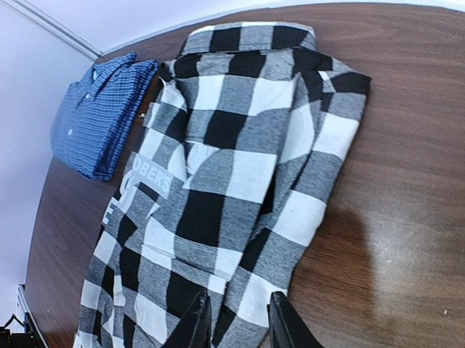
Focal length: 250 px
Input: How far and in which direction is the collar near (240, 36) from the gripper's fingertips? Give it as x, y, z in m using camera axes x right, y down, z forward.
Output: (0.003, -0.202, 0.147)
